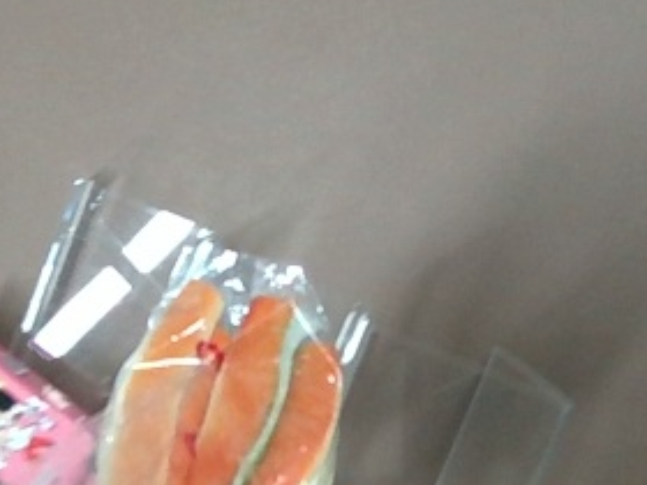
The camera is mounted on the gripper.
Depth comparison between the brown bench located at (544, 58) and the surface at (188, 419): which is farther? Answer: That would be the brown bench located at (544, 58).
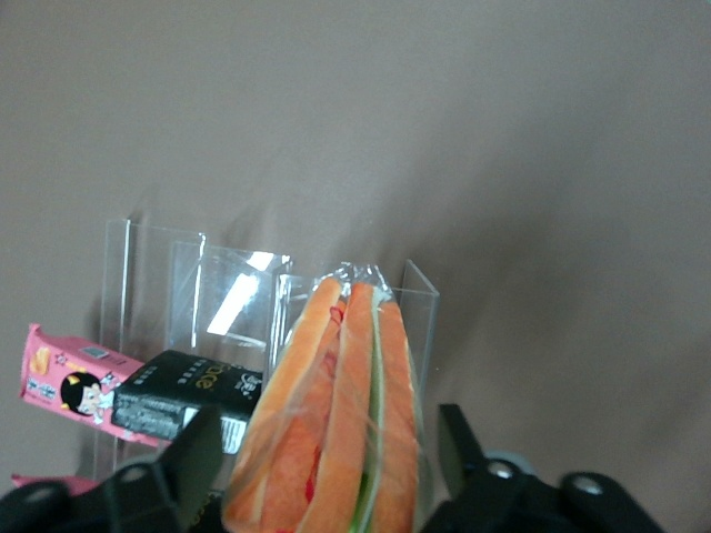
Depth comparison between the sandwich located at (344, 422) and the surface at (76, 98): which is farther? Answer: That would be the surface at (76, 98).
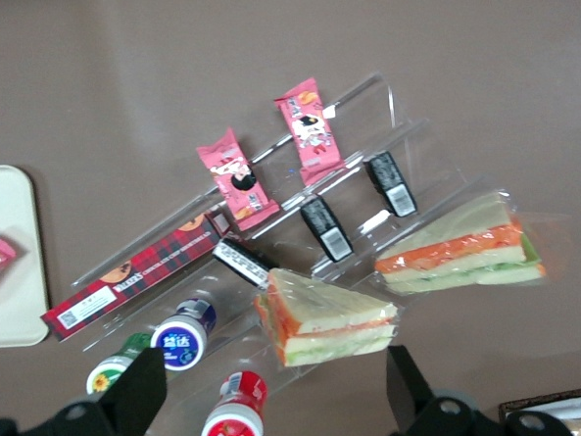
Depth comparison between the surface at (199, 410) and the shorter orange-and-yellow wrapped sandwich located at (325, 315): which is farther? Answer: That would be the surface at (199, 410).
